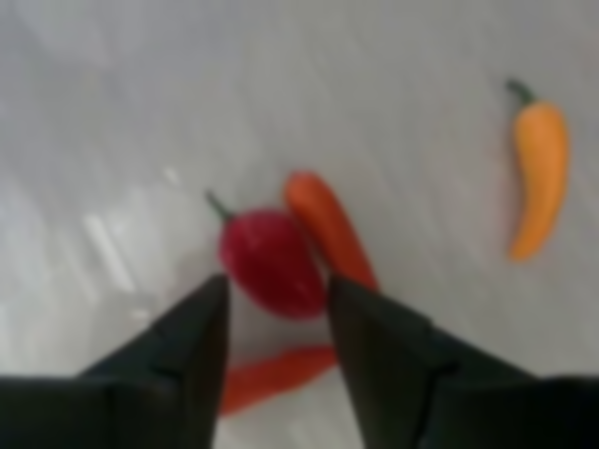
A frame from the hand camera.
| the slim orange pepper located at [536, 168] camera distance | 130 millimetres. |
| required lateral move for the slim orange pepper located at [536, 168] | Right. |
